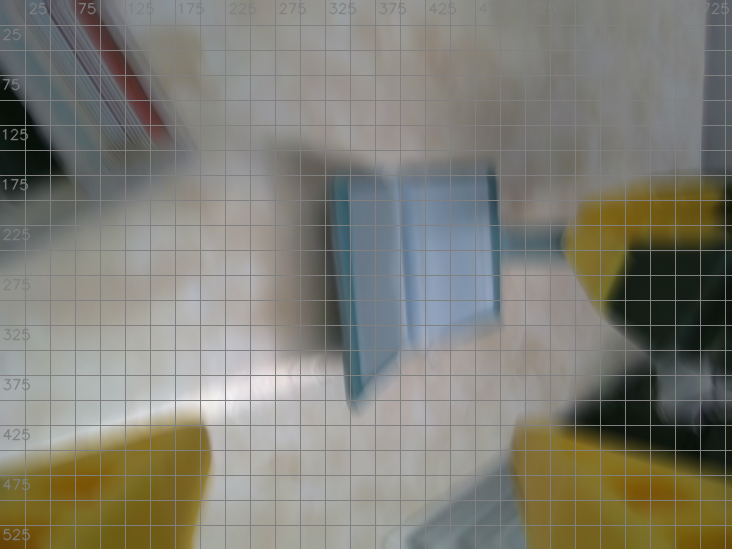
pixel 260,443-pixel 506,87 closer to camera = Pixel 260,443.
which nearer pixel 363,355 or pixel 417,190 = Pixel 363,355.
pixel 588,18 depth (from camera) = 35 cm.
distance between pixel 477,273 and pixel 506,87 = 13 cm.
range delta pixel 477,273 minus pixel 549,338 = -8 cm.
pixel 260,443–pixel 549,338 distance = 25 cm.
